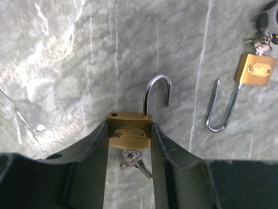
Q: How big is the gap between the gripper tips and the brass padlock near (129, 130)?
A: approx. 0.009 meters
